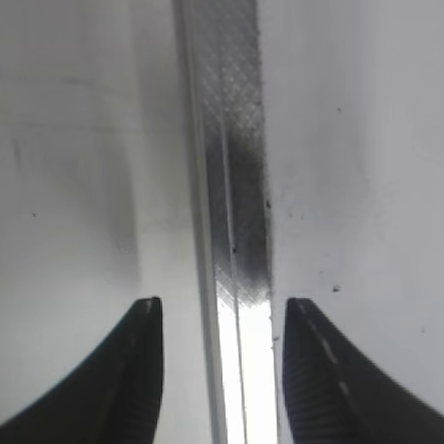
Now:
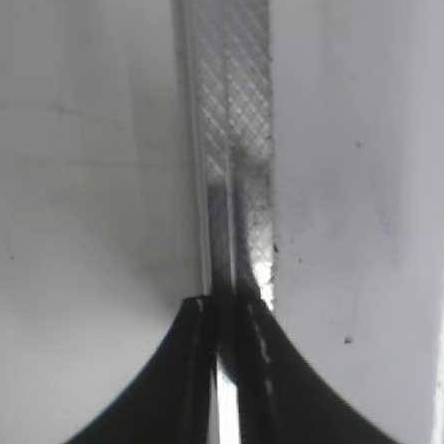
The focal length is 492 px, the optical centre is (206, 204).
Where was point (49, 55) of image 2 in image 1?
[64, 33]
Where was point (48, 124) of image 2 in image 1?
[64, 95]
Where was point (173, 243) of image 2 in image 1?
[177, 200]
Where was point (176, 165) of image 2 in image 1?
[178, 129]
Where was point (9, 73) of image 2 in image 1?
[30, 49]
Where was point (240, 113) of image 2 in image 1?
[232, 82]
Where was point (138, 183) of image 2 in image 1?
[145, 147]
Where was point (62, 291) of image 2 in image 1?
[79, 245]
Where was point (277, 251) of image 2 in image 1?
[269, 206]
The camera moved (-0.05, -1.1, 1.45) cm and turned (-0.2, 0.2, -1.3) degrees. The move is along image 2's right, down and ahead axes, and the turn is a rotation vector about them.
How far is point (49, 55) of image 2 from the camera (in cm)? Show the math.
Match in image 1: (64, 33)
Lens distortion: small
With the camera's turn undone = (64, 33) rotated by (0.2, -0.2, 1.3) degrees = (66, 28)
Parallax in y = 28 - 55 = -27 px
Pixels from centre = 28 - 204 = -176 px
Depth = (focal length * move down - pixels from centre * move ahead) / parallax = (492 * (-1.1) - (-176) * 1.45) / (-27) = (-541.2 - (-255.2)) / (-27) = -286 / (-27) = 10.6 cm
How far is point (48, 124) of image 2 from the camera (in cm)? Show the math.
Match in image 1: (64, 95)
Lens distortion: small
With the camera's turn undone = (64, 95) rotated by (0.2, -0.2, 1.3) degrees = (65, 90)
Parallax in y = 90 - 124 = -34 px
Pixels from centre = 90 - 204 = -114 px
Depth = (focal length * move down - pixels from centre * move ahead) / parallax = (492 * (-1.1) - (-114) * 1.45) / (-34) = (-541.2 - (-165.3)) / (-34) = -375.9 / (-34) = 11.1 cm
